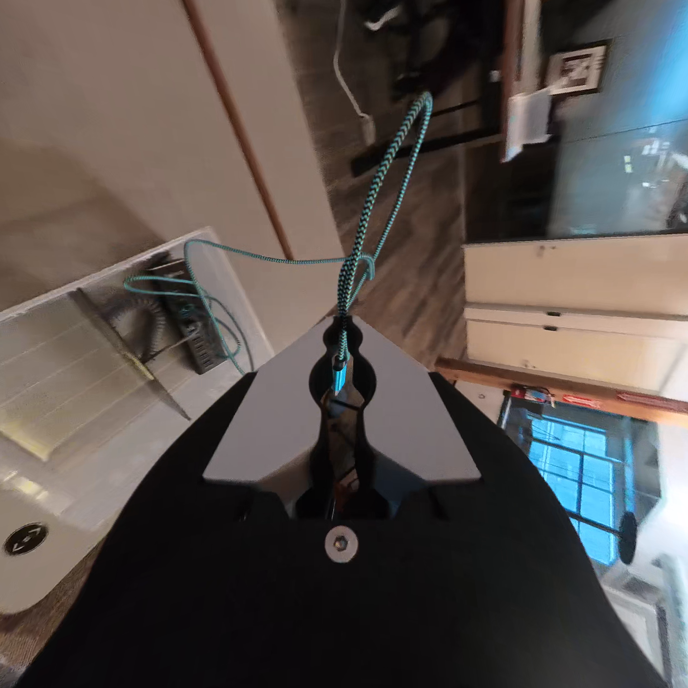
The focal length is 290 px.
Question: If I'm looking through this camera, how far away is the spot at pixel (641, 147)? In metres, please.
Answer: Its depth is about 2.55 m.

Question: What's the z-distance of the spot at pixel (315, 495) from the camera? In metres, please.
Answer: Roughly 1.14 m.

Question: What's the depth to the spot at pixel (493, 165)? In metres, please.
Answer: Its depth is about 3.20 m.

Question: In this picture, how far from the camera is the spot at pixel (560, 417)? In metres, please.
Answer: It's 4.44 m away.

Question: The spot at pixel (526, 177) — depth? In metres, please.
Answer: About 3.11 m.

